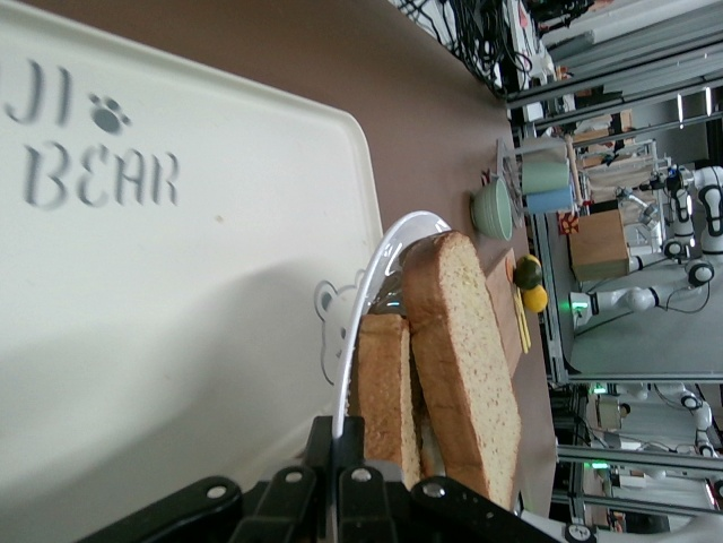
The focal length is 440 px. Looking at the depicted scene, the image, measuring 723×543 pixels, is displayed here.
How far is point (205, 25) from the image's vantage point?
0.953 feet

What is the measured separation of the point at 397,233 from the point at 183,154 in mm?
149

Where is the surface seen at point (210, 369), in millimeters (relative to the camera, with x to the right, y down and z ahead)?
(-92, 55, 261)

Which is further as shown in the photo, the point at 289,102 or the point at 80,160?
the point at 289,102

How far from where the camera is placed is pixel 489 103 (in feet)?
3.61

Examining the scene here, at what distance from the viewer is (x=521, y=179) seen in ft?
3.51

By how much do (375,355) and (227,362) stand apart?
0.14m

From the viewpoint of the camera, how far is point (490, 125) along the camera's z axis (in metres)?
1.07

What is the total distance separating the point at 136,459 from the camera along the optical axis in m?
0.21

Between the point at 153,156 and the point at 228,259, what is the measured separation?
0.246 ft

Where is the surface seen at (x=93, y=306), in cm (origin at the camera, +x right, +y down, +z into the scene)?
(-12.9, 1.4, 20.7)

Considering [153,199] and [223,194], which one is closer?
[153,199]

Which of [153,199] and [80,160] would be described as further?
[153,199]

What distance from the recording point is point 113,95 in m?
0.23

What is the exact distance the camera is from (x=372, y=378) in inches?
6.55

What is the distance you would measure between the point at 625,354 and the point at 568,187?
62.45 inches

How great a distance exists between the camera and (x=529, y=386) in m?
1.13

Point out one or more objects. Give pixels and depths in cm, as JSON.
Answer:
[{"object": "plate", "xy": [382, 258], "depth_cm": 18.4}]
